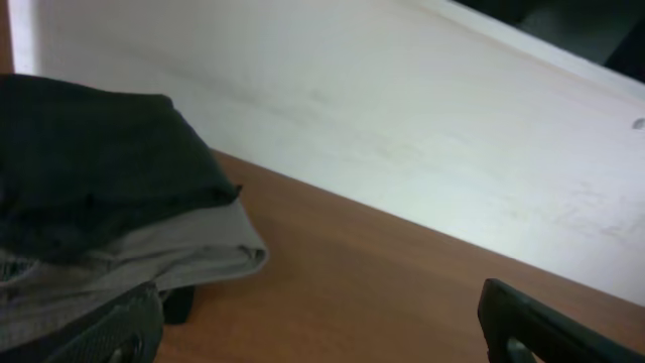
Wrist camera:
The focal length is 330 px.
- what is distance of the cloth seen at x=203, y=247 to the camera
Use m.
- 0.318 m.
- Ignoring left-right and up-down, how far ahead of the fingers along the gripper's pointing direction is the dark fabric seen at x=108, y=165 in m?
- 0.201 m.
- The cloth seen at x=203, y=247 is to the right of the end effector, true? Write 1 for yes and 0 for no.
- 0
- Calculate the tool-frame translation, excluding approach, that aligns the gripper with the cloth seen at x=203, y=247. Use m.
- Left by 0.117 m; down by 0.125 m.
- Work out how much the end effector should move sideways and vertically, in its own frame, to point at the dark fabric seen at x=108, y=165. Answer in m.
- Left by 0.196 m; down by 0.045 m.
